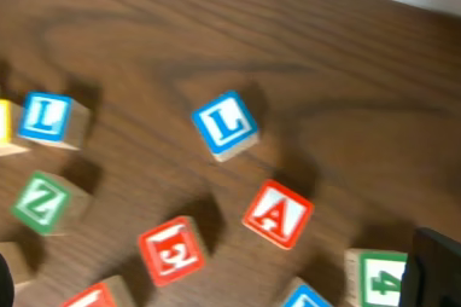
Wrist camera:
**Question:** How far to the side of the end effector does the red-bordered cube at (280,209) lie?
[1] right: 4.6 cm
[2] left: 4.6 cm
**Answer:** 1

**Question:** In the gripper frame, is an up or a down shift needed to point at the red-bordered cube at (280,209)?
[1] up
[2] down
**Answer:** 2

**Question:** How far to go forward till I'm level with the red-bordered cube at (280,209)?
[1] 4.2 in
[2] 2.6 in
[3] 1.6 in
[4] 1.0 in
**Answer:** 1

